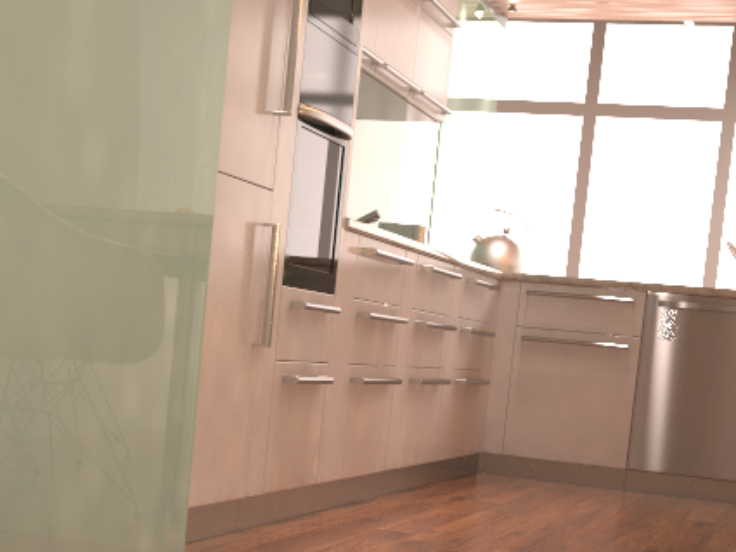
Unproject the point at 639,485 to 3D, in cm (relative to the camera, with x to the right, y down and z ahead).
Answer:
(118, 91, 664)

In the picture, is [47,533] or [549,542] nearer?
[47,533]

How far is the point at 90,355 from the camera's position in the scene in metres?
1.23

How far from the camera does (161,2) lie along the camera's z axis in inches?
51.8

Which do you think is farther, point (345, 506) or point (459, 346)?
point (459, 346)

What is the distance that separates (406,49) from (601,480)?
79.7 inches

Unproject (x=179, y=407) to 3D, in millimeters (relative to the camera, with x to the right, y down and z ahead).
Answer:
(-175, 121, 1406)

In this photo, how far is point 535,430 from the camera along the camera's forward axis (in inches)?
267

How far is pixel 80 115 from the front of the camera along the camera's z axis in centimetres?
119

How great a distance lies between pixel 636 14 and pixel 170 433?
8.49m

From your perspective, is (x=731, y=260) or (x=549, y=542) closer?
(x=549, y=542)

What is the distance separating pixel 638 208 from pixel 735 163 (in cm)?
76

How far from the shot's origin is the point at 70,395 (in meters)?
1.20

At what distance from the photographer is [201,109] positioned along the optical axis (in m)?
1.41

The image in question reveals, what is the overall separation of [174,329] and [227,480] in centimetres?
254

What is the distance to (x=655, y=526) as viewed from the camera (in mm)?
5219

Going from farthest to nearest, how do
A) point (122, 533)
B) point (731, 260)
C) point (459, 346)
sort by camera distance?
point (731, 260) → point (459, 346) → point (122, 533)

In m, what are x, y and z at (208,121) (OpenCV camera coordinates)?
(-0.15, -0.14, 1.43)

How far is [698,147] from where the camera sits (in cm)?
1174

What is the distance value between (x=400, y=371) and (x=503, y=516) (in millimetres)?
665

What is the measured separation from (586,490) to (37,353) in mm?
5497

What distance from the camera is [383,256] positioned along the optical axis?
4921mm

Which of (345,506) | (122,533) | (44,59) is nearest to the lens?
(44,59)
